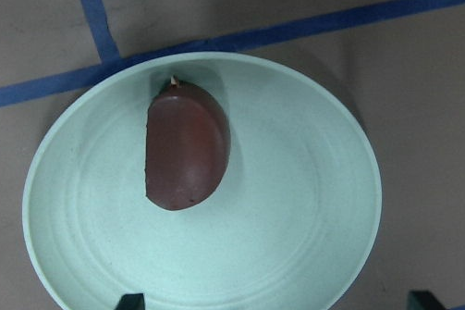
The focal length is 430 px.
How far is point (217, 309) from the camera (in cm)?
29.0
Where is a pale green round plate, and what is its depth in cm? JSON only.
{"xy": [238, 269], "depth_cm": 28.5}
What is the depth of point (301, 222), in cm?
27.6
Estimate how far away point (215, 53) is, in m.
0.203
